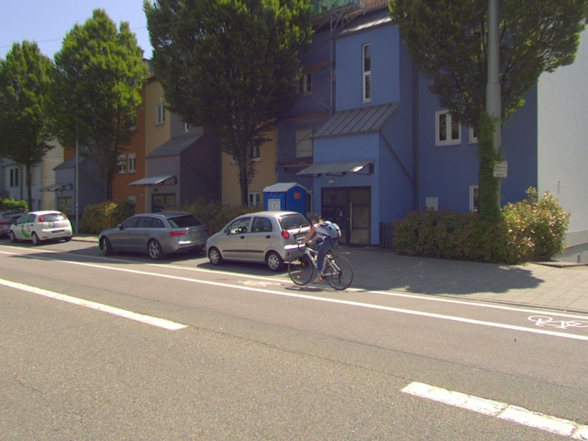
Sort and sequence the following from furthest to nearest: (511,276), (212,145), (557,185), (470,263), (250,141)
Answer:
1. (212,145)
2. (250,141)
3. (557,185)
4. (470,263)
5. (511,276)

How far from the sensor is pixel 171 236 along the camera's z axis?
1549cm

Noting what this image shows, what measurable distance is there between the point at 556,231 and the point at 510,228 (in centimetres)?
299

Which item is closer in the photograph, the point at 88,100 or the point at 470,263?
the point at 470,263

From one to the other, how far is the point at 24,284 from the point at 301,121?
14.7 meters

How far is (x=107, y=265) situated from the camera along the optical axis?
1445 cm

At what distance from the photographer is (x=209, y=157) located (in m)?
25.6

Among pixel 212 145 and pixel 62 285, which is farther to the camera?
pixel 212 145

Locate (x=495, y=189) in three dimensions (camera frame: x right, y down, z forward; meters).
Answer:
(5.32, -0.80, 13.31)

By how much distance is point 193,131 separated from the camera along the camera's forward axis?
25780mm

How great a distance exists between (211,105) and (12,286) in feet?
37.3

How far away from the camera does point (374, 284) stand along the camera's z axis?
36.1 ft

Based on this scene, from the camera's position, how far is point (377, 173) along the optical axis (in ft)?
55.7

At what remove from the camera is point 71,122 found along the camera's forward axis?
25.9m

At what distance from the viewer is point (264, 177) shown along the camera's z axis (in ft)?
78.7

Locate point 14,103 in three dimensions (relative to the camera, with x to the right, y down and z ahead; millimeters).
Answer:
(-18776, -7646, 32696)

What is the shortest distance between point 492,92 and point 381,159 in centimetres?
455

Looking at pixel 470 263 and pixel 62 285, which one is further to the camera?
pixel 470 263

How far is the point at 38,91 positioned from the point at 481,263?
31.7m

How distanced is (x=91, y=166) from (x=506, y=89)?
87.0 feet

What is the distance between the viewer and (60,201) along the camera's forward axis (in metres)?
33.3

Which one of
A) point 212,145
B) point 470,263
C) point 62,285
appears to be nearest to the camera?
point 62,285

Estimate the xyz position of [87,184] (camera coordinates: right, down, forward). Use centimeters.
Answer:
(-1355, -231, 3227)
